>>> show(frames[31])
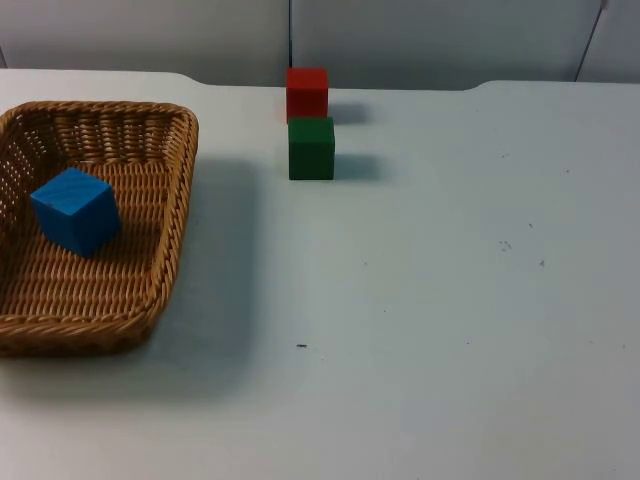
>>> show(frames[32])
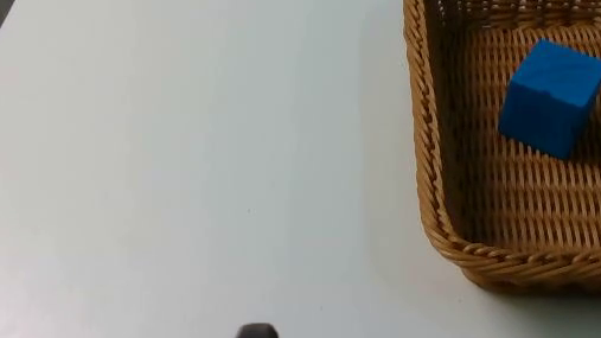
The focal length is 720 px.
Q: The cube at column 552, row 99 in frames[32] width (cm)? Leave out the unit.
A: 5.4
